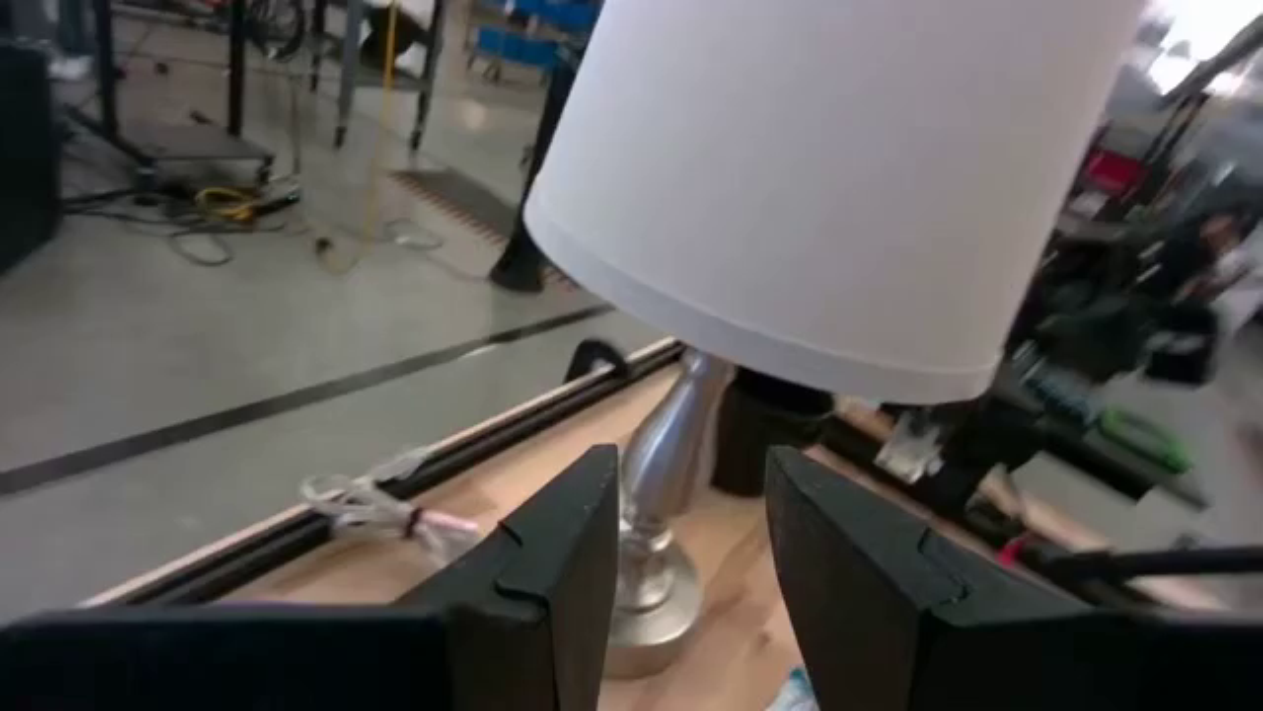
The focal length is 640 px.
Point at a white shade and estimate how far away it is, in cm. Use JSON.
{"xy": [829, 180], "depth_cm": 22.4}
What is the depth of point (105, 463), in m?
1.478
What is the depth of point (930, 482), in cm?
74.3
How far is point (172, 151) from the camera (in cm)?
272.8
